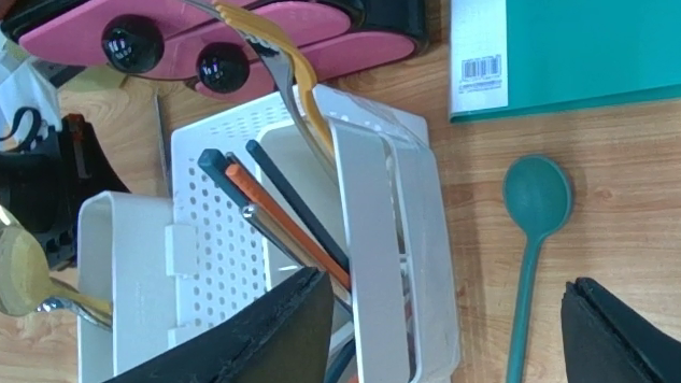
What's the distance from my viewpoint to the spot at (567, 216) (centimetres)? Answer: 36.1 centimetres
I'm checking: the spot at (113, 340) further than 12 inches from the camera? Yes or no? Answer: yes
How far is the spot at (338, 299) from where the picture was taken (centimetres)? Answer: 28.3 centimetres
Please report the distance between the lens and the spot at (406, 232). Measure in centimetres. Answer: 32.9 centimetres
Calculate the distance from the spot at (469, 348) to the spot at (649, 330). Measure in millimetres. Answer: 309 millimetres
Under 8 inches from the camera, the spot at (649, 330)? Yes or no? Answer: yes
